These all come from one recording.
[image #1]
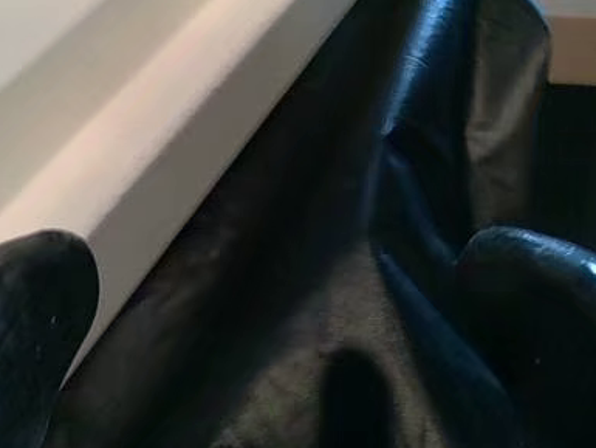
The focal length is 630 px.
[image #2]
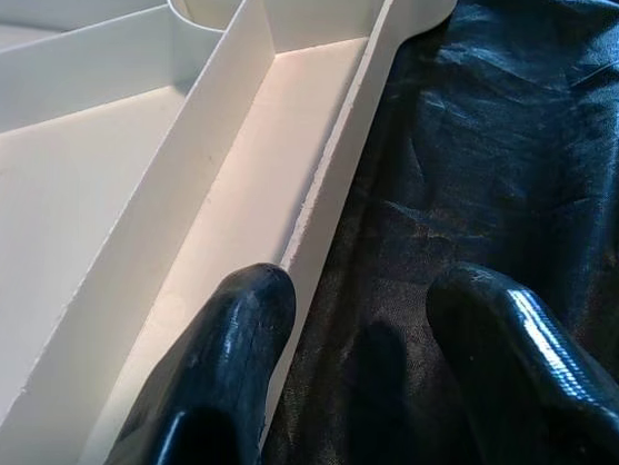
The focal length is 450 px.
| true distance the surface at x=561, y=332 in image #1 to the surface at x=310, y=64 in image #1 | 6 inches |
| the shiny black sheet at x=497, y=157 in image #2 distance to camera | 6 inches |
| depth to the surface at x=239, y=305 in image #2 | 3 inches |
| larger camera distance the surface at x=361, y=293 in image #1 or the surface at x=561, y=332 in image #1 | the surface at x=361, y=293 in image #1 |
